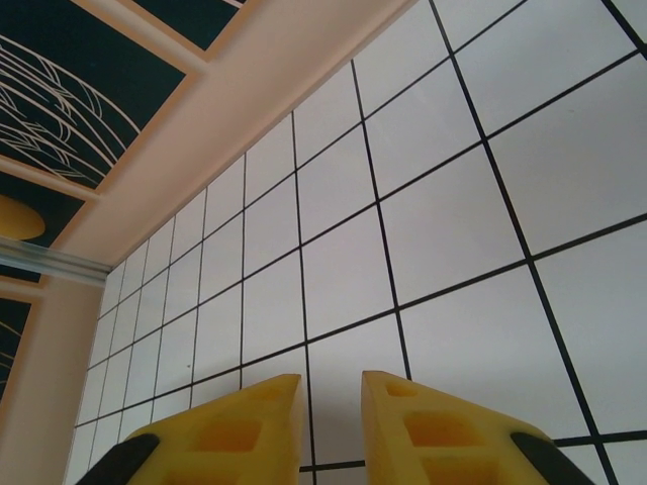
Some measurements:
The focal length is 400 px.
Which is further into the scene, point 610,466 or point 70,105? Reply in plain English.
Of point 610,466 and point 70,105, the one with the larger depth is point 70,105.

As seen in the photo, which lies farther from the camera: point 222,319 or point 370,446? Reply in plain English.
Of point 222,319 and point 370,446, the one with the larger depth is point 222,319.

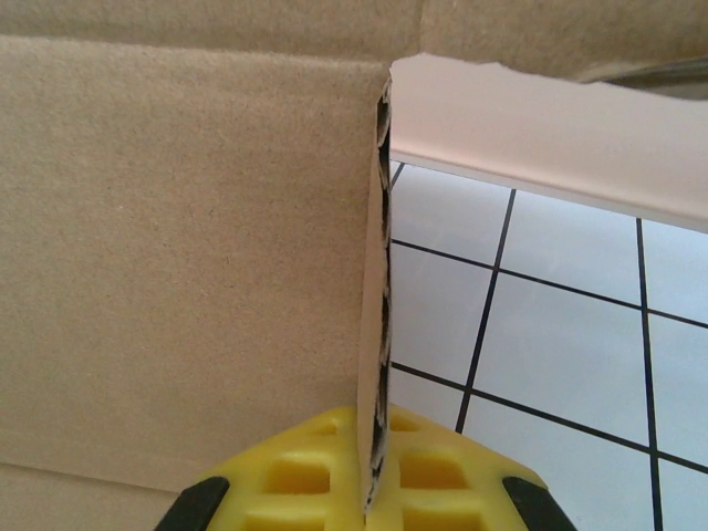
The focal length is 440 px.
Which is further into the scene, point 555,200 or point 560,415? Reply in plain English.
Of point 555,200 and point 560,415, the one with the larger depth is point 555,200.

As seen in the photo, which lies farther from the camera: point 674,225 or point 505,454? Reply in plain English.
Of point 674,225 and point 505,454, the one with the larger depth is point 674,225.

